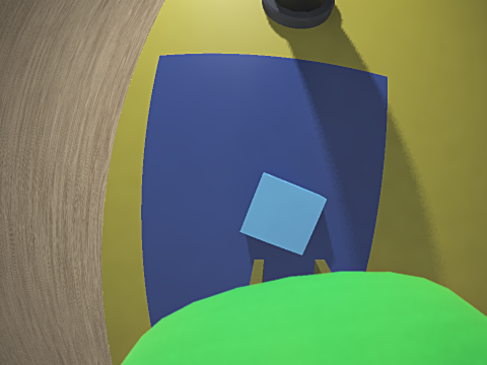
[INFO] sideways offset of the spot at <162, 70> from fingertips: 6 inches left.
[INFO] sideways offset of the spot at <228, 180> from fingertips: 2 inches left.
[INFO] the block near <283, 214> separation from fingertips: 4 inches.
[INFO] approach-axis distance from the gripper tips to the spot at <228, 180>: 5 inches.
